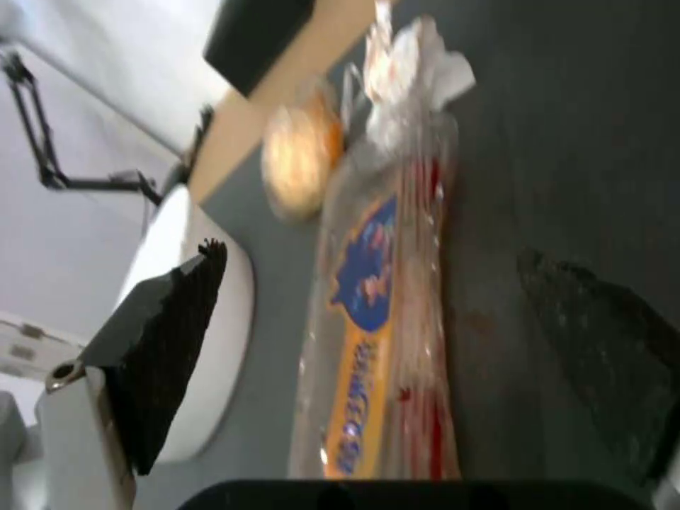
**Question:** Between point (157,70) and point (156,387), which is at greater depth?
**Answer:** point (157,70)

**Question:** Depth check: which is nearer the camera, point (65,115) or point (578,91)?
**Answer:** point (578,91)

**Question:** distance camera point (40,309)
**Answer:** approx. 95.4 centimeters

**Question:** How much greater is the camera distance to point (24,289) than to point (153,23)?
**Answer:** approx. 20.7 centimeters

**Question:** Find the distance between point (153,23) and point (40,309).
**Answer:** approx. 69.3 centimeters

